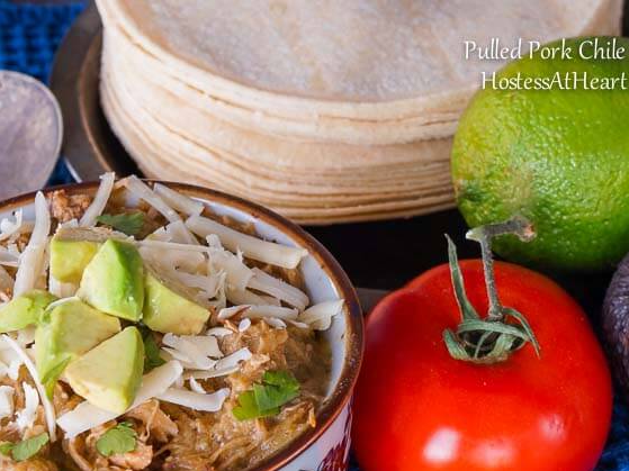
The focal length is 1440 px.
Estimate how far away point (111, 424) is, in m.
0.35
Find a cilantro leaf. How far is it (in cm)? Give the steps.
Location: (267, 396)
Opposite edges: (233, 415), (295, 379)
Apparent size = √((295 - 233)² + (415 - 379)²) = 72 px
Actual size ≈ 1.8 cm
Depth = focal length × actual size / apparent size = 1440 × 1.8 / 72 = 36.0 cm
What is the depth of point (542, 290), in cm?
43.9
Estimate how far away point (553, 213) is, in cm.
45.6
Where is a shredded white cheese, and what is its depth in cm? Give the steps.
Location: (102, 416)
Opposite edges: (63, 429), (181, 369)
Apparent size = √((181 - 63)² + (429 - 369)²) = 132 px
Actual size ≈ 3.2 cm
Depth = focal length × actual size / apparent size = 1440 × 3.2 / 132 = 34.9 cm
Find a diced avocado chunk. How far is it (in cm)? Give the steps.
Location: (69, 336)
Opposite edges: (36, 368), (96, 309)
Apparent size = √((96 - 36)² + (368 - 309)²) = 84 px
Actual size ≈ 2.0 cm
Depth = focal length × actual size / apparent size = 1440 × 2.0 / 84 = 34.3 cm
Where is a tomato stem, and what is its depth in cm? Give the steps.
Location: (495, 323)
Opposite edges: (483, 362), (493, 225)
Apparent size = √((493 - 483)² + (362 - 225)²) = 137 px
Actual size ≈ 3.9 cm
Depth = focal length × actual size / apparent size = 1440 × 3.9 / 137 = 41.0 cm
